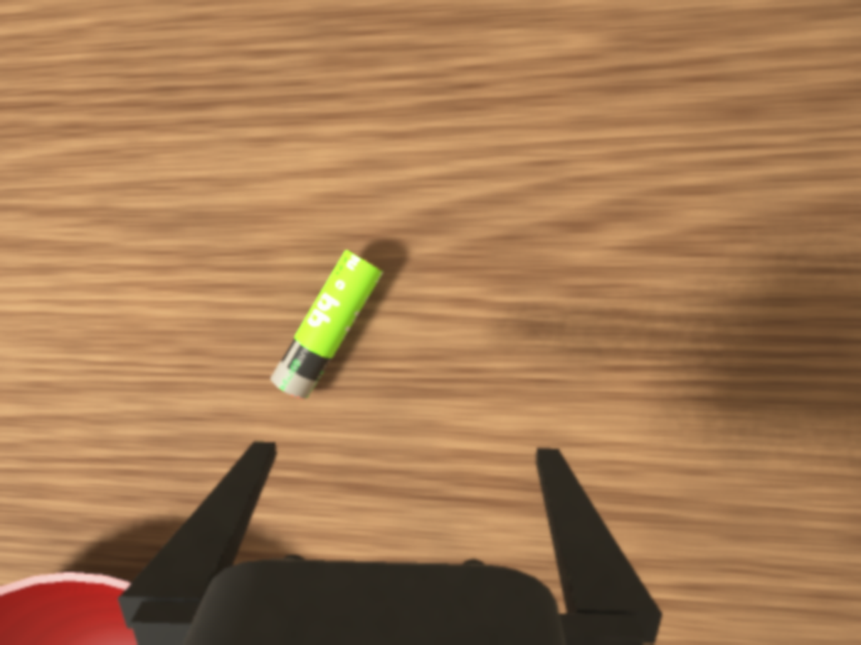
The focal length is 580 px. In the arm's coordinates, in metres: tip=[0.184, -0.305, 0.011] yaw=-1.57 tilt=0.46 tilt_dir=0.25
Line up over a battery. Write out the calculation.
Battery: pixel (325, 325)
Where the gripper would land: (438, 413)
Error right in the picture ≈ -0.046 m
Error up in the picture ≈ 0.038 m
Picture right, in the arm's axes = (cos(yaw), sin(yaw)) = (cos(-1.57), sin(-1.57)) = (0.001, -1.000)
Picture up, in the arm's axes = (-sin(yaw), cos(yaw)) = (1.000, 0.001)
Move = error right × picture right + error up × picture up = -0.046 × (0.001, -1.000) + 0.038 × (1.000, 0.001) = (0.038, 0.046) m
Target = tip + move = (0.184, -0.305) + (0.038, 0.046) = (0.222, -0.259) m
Length of the move = √(0.038² + 0.046²) = 0.060 m
Lined up already (within 0.02 m)? 0.060 ≥ 0.02, so no
